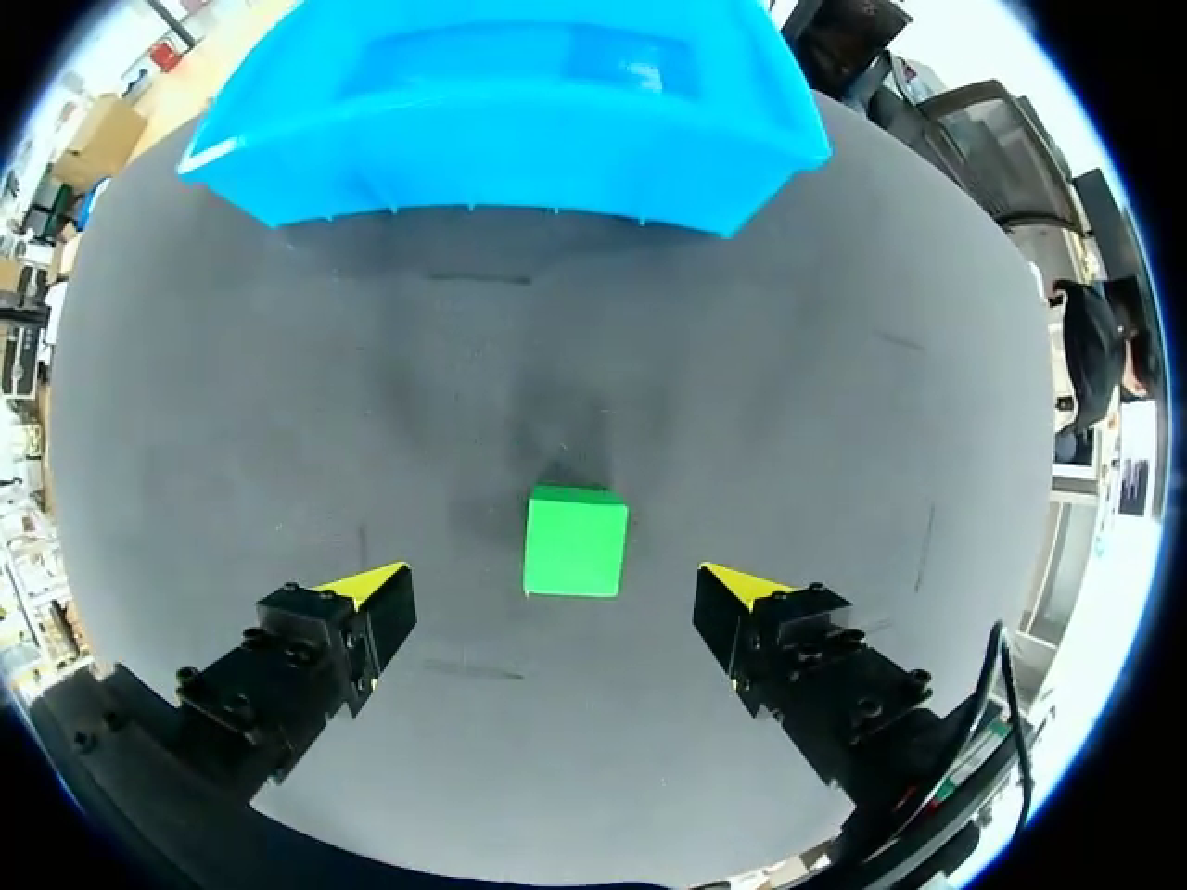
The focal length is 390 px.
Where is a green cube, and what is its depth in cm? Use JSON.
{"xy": [575, 547], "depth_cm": 10.9}
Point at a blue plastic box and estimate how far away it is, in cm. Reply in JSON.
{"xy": [640, 110], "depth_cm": 7.4}
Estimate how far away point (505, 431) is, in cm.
13.6
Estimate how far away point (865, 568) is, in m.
0.143
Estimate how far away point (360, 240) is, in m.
0.131
